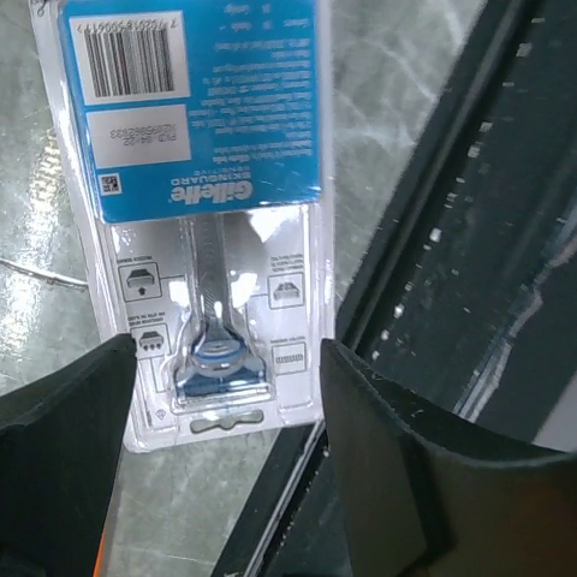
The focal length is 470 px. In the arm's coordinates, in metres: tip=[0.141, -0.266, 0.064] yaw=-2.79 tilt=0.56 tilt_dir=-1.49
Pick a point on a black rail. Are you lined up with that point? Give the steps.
Black rail: pixel (488, 241)
Going straight down, the gripper lands at: (211, 287)
Offset right in the picture ≈ 0.130 m
Offset up in the picture ≈ 0.016 m
Picture right, in the arm's axes = (cos(yaw), sin(yaw)) = (cos(-2.79), sin(-2.79)) = (-0.939, -0.344)
Picture up, in the arm's axes = (-sin(yaw), cos(yaw)) = (0.344, -0.939)
Move = offset right * picture right + offset up * picture up = 0.130 * (-0.939, -0.344) + 0.016 * (0.344, -0.939) = (-0.117, -0.060) m
Goal = tip + move = (0.141, -0.266) + (-0.117, -0.060) = (0.024, -0.326) m
Length of the move = sqrt((-0.117)^2 + (-0.060)^2) = 0.131 m
Lined up (within 0.02 m)? 0.131 >= 0.02, so no
